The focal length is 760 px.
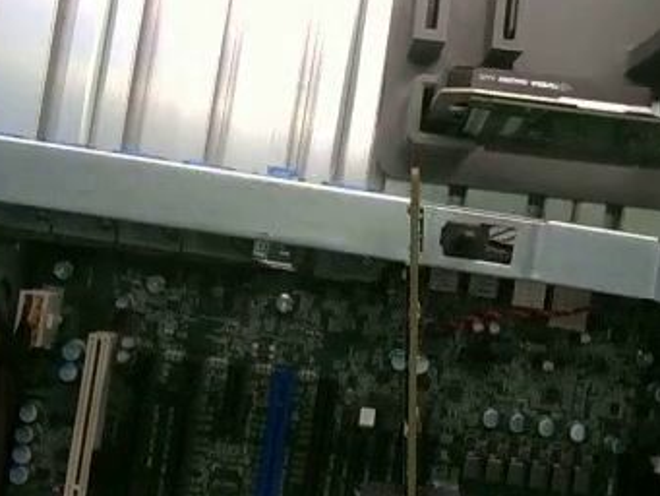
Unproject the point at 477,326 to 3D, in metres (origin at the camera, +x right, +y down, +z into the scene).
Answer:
(0.066, 0.035, 0.337)

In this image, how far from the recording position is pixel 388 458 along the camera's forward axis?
343 mm

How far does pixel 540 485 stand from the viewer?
340 mm

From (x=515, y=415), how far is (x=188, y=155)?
19.4cm

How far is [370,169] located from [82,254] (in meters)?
0.138

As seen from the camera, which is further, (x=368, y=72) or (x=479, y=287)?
(x=368, y=72)

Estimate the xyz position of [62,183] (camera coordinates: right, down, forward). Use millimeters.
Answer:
(-68, -17, 200)

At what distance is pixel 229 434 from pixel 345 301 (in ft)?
0.263

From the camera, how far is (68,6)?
37.1 centimetres

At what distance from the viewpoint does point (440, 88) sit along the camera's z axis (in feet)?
1.006

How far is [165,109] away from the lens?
1.209 ft

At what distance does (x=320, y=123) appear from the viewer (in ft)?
1.211

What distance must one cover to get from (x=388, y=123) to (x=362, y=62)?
0.106 feet

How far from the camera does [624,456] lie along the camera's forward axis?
0.345 metres

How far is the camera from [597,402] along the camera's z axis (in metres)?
0.349

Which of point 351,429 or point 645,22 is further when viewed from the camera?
point 645,22

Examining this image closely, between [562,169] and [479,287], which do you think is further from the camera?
[562,169]
